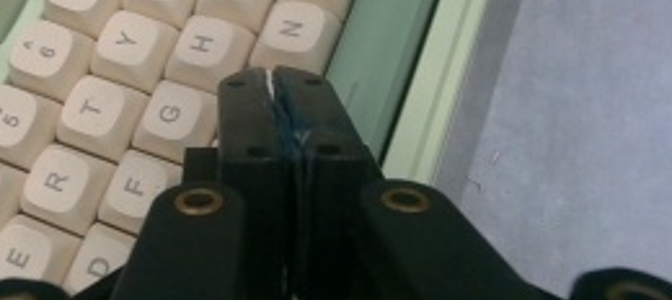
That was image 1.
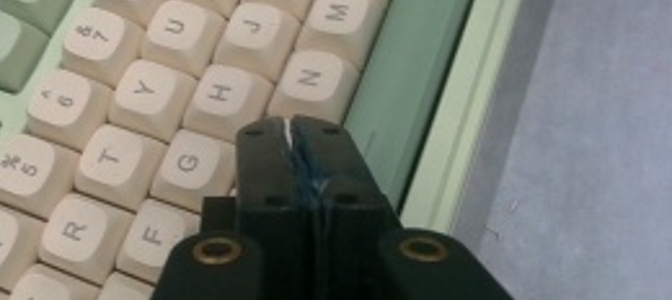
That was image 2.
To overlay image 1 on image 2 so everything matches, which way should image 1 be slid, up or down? down
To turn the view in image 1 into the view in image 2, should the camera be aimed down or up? up
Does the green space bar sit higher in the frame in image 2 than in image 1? no
